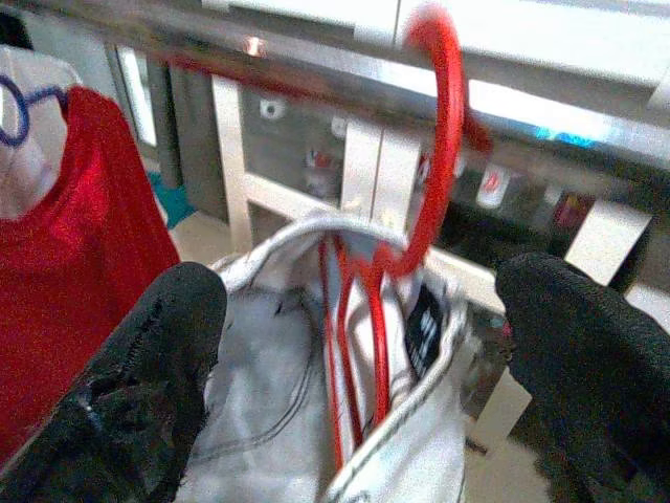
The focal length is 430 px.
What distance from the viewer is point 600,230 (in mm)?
522

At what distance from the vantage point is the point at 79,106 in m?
0.33

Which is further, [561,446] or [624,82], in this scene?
[624,82]

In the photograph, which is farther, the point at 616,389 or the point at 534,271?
the point at 534,271

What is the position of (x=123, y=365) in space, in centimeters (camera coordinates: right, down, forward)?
(-3.2, 1.8, 6.3)

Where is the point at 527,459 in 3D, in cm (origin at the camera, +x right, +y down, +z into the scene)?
(43.5, 48.1, 94.9)

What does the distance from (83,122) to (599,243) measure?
0.58 meters

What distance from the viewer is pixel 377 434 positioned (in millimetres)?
120

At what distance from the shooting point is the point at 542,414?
0.09m

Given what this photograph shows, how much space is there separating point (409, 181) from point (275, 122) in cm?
33.8

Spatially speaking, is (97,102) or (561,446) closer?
(561,446)

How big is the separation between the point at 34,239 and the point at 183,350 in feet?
0.89

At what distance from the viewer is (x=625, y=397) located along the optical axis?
65 millimetres

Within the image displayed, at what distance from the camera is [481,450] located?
37.52 inches

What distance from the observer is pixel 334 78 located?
10.9cm

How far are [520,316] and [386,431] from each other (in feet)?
0.18

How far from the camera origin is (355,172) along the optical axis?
0.71m

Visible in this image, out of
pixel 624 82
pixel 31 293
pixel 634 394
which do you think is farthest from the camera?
pixel 624 82

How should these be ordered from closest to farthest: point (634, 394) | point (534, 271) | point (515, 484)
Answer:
1. point (634, 394)
2. point (534, 271)
3. point (515, 484)

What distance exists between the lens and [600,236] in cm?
52.4

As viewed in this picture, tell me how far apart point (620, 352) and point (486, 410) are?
2.896ft

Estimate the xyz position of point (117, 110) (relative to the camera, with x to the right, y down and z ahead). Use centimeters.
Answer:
(-19.5, -12.2, 37.8)

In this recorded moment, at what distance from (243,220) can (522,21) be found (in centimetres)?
65.8
